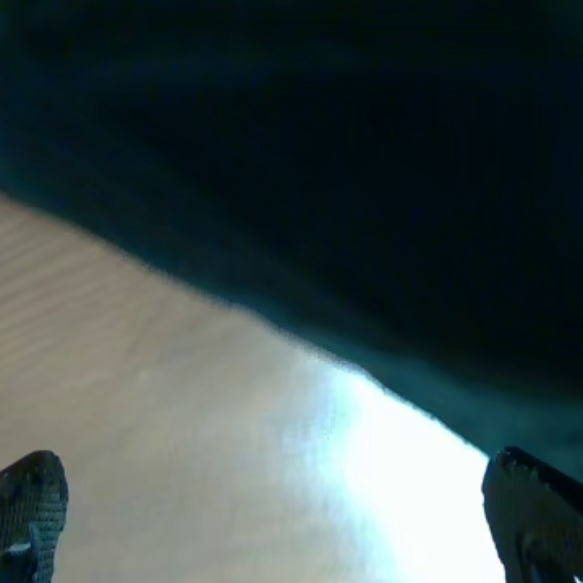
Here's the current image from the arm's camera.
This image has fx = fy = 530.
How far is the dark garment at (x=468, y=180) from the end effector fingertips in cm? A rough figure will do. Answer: 8 cm
